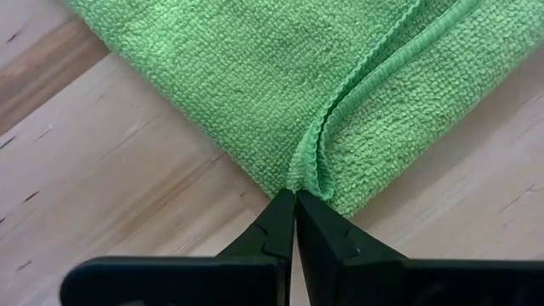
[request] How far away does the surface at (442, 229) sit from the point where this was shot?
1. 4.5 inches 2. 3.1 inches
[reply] 1
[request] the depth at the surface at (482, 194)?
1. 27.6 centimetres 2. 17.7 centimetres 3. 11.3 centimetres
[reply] 3
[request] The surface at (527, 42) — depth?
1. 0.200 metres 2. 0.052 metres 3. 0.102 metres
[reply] 3
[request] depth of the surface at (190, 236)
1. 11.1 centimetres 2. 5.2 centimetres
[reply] 1
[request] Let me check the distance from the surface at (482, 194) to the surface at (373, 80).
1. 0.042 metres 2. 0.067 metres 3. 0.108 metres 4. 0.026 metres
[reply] 2
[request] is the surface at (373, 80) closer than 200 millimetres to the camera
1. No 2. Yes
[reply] 2
